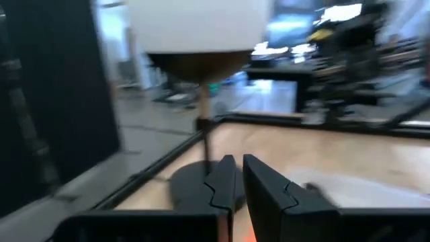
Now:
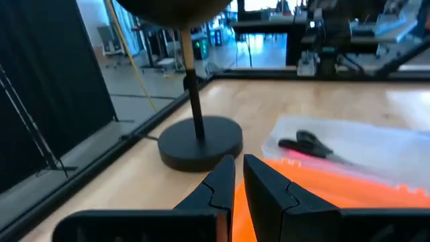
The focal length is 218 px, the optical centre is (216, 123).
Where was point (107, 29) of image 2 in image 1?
[125, 64]
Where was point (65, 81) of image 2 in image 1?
[80, 110]
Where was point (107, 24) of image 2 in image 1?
[127, 60]
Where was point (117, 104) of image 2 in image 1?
[126, 136]
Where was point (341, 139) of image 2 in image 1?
[349, 194]
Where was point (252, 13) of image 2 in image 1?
[261, 60]
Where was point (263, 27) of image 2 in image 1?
[272, 74]
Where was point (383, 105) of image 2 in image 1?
[390, 161]
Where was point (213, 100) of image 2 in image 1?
[224, 143]
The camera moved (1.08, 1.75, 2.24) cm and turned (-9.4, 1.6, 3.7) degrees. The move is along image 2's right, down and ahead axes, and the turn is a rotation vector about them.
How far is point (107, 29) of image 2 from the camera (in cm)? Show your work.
Match in image 1: (125, 64)
Lens distortion: small
With the camera's turn undone = (125, 64) rotated by (9.4, -1.6, -3.7) degrees = (107, 29)
Parallax in x = 107 - 107 = 0 px, too small to triangulate
Depth by eye ≈ 494.5 cm
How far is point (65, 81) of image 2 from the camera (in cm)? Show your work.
Match in image 1: (80, 110)
Lens distortion: small
With the camera's turn undone = (80, 110) rotated by (9.4, -1.6, -3.7) degrees = (67, 82)
Parallax in x = 67 - 65 = 2 px, too small to triangulate
Depth by eye ≈ 206.0 cm
